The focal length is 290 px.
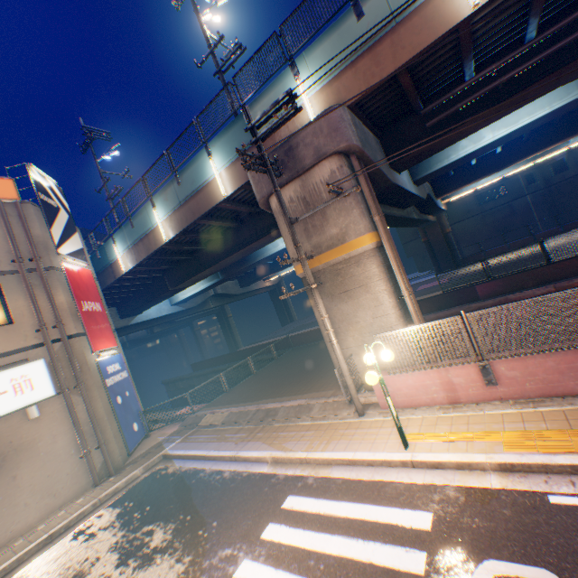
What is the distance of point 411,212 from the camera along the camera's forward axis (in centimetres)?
2233

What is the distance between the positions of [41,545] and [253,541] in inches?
292

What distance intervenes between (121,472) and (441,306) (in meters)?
17.6

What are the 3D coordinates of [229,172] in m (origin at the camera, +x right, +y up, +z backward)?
(-2.61, 5.12, -12.75)

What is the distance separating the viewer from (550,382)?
626 cm

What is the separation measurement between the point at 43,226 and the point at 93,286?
3.55 metres

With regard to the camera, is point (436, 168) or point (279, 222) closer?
point (279, 222)

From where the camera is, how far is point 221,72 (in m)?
12.8

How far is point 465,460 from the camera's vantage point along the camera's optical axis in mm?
5480

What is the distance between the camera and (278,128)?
28.1 ft

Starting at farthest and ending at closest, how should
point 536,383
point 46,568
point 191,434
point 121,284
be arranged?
1. point 121,284
2. point 191,434
3. point 46,568
4. point 536,383

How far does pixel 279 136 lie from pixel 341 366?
8767 millimetres

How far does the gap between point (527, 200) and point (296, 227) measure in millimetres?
43531

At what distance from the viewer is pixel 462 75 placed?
10.5 metres

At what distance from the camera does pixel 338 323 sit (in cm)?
1043

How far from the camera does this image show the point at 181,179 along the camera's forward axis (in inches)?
567

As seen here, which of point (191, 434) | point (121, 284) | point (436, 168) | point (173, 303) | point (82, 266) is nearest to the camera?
point (191, 434)

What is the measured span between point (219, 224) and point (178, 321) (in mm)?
38499

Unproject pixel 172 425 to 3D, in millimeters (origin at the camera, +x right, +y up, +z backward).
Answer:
(-5992, -7065, -14922)

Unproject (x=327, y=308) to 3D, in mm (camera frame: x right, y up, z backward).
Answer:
(1402, -709, -10555)

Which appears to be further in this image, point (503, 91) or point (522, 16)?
point (503, 91)

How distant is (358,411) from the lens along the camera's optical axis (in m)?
8.58

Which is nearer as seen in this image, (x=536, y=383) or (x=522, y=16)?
(x=536, y=383)
